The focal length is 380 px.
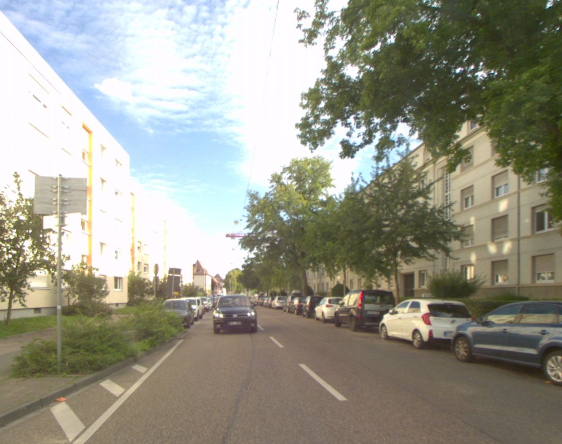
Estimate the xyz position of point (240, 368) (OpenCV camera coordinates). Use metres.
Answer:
(-0.93, 3.28, 8.22)

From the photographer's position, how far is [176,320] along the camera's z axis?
15212 millimetres

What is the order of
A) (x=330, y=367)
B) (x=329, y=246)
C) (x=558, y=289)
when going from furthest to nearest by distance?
(x=329, y=246)
(x=558, y=289)
(x=330, y=367)

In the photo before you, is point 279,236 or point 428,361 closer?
point 428,361

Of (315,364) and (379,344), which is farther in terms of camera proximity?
(379,344)

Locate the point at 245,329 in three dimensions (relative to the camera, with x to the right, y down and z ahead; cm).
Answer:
(-177, 507, 1770)

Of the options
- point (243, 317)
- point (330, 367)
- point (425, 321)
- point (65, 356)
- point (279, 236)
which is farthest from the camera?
point (279, 236)

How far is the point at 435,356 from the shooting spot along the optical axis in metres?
10.7

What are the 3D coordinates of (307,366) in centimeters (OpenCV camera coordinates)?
(58, 325, 840)

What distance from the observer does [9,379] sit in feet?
21.1

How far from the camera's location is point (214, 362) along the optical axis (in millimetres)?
9189

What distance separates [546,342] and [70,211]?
8.95 m

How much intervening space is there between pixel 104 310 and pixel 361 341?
54.7ft

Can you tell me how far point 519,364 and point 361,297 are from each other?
9008 millimetres

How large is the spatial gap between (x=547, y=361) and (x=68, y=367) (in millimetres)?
8587

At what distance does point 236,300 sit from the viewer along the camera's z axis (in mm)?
17822

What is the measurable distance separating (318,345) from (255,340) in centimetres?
265

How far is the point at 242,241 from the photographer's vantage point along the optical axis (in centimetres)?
4971

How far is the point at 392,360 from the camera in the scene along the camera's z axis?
9.48 meters

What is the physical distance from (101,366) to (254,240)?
1694 inches

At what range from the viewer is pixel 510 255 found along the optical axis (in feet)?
91.4

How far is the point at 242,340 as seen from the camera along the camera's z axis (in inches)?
535

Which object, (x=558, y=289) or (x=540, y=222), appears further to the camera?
(x=540, y=222)
